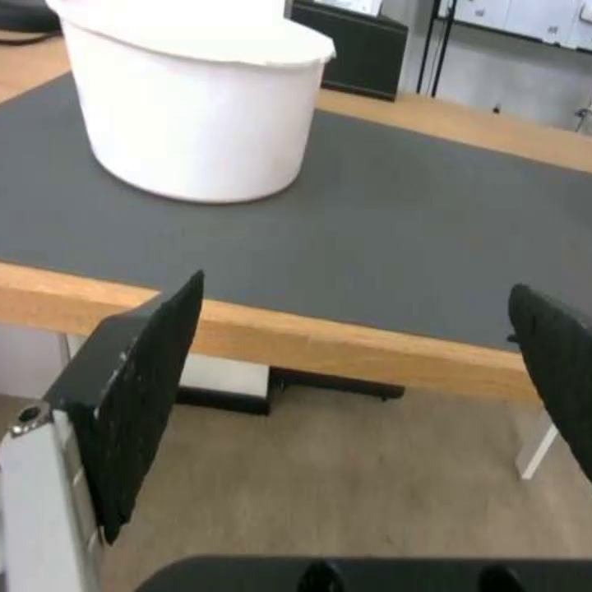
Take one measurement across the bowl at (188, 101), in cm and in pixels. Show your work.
Real span ≈ 18.1 cm
Opposite edges: (79, 101), (316, 101)
Span in pixels = 316 - 79 = 237 px
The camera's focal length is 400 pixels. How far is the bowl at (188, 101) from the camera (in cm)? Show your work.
Depth = focal length × real span / span in pixels = 400 × 18.1 / 237 = 30.5 cm
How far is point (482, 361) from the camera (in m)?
0.262
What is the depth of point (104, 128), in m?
0.292
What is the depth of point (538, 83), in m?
2.950
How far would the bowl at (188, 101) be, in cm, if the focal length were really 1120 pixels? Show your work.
Depth = focal length × real span / span in pixels = 1120 × 18.1 / 237 = 85.5 cm
